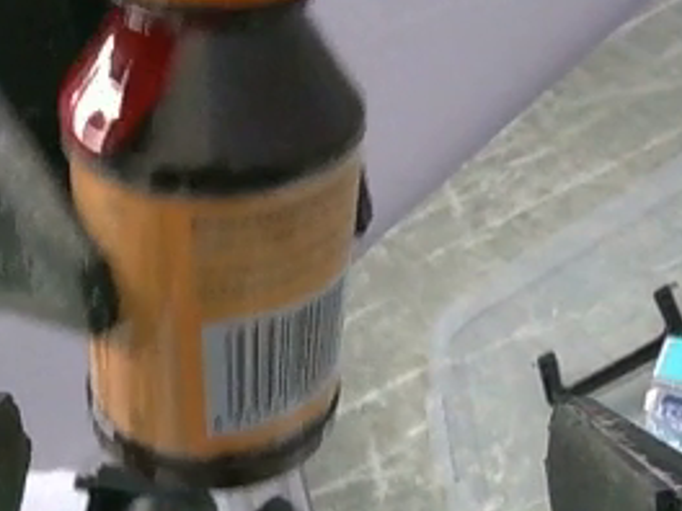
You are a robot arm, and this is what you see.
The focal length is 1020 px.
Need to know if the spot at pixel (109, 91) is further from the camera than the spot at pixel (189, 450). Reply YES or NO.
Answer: NO
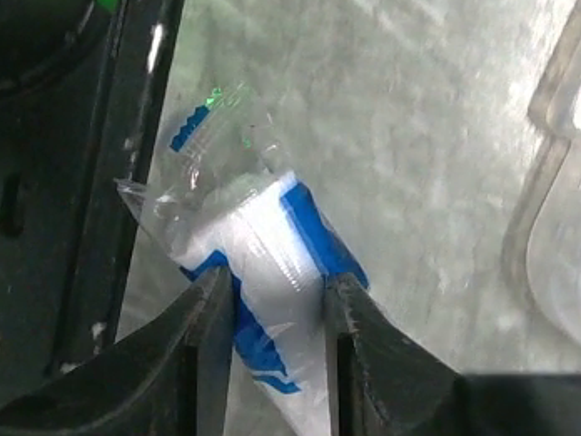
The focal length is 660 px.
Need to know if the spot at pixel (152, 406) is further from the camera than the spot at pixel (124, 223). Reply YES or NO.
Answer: NO
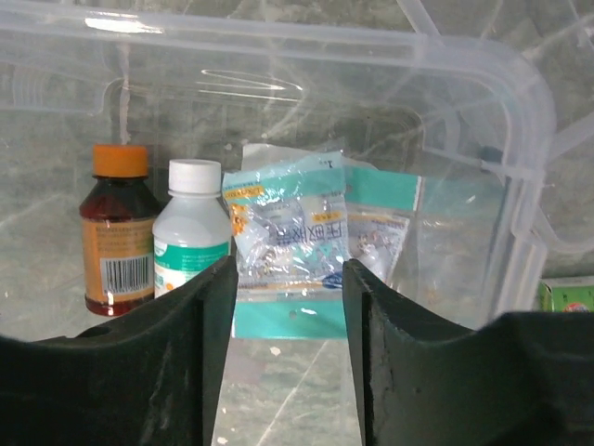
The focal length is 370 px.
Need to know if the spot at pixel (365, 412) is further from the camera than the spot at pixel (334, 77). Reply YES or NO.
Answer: NO
